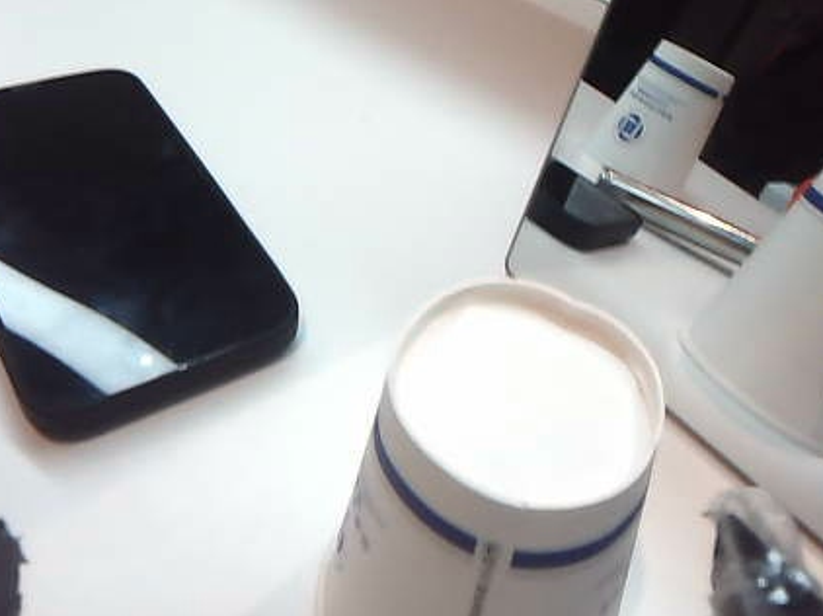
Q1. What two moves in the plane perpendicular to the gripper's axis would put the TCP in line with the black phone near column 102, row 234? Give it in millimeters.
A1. left by 108, down by 82

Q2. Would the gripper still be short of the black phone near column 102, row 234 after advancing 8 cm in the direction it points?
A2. Yep.

